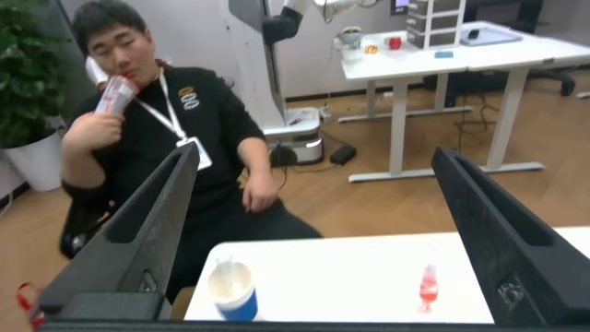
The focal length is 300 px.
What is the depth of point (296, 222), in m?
0.889
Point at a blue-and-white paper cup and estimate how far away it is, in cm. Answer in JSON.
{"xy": [232, 290], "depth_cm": 45.6}
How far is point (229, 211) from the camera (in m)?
0.906
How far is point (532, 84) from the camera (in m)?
2.912
